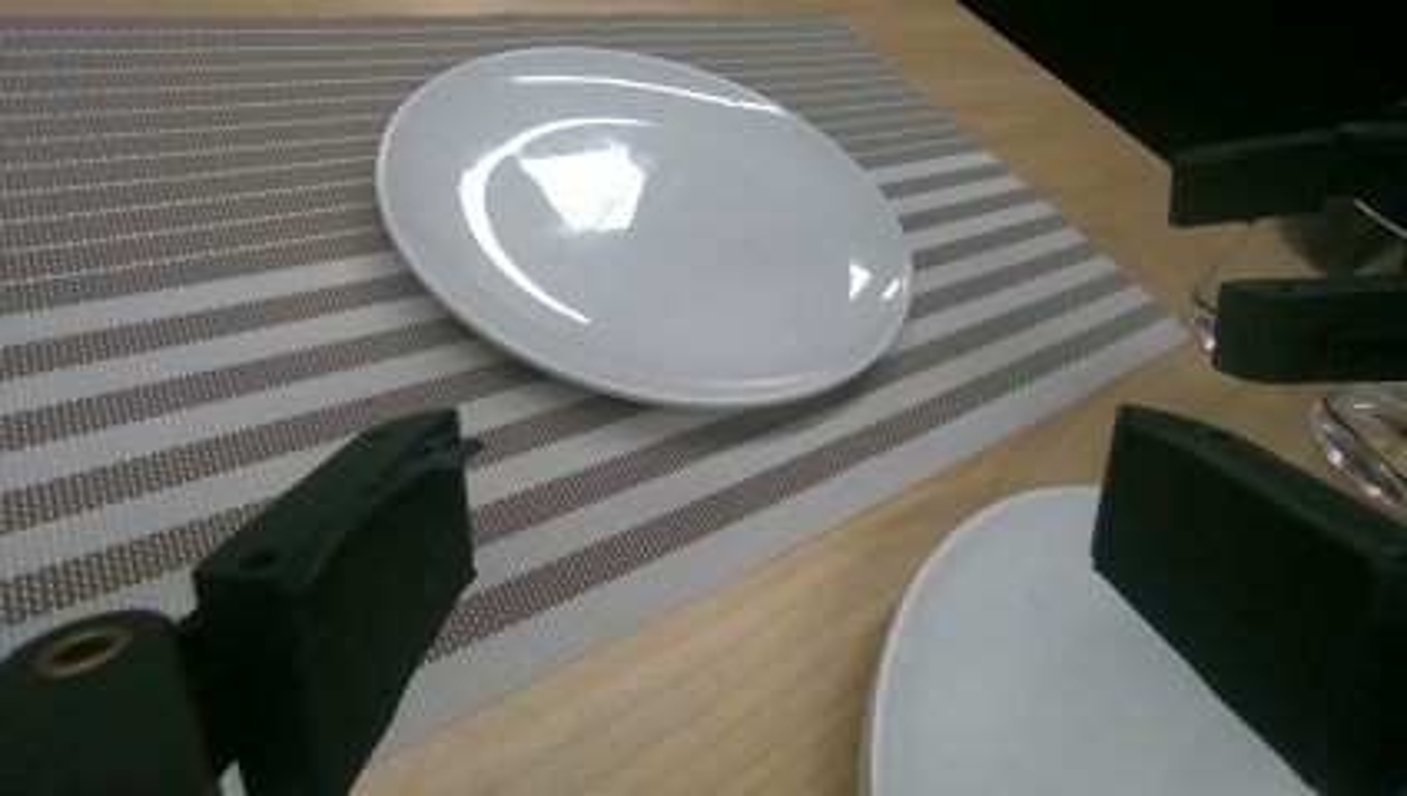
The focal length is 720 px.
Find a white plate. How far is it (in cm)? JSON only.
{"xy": [648, 213], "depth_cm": 28.4}
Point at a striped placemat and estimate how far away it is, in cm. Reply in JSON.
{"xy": [200, 250], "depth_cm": 21.9}
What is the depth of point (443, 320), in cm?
22.8
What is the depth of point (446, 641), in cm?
17.0
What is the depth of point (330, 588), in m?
0.063
